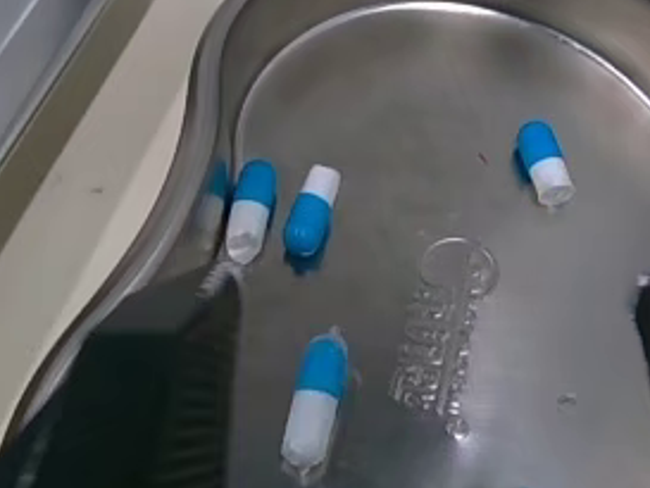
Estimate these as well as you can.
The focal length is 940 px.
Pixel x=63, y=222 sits 18.1 cm from the camera.
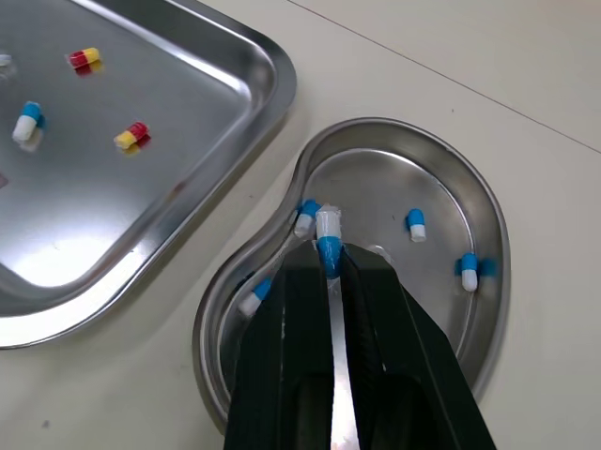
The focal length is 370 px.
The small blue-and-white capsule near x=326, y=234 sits 10.9 cm from the camera.
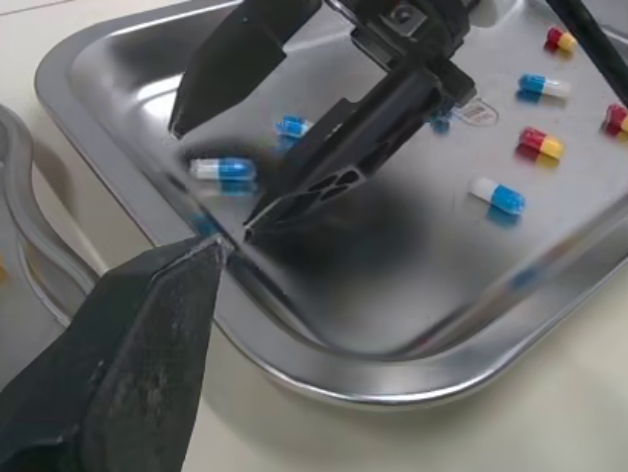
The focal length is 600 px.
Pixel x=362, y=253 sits 19.5 cm from the camera.
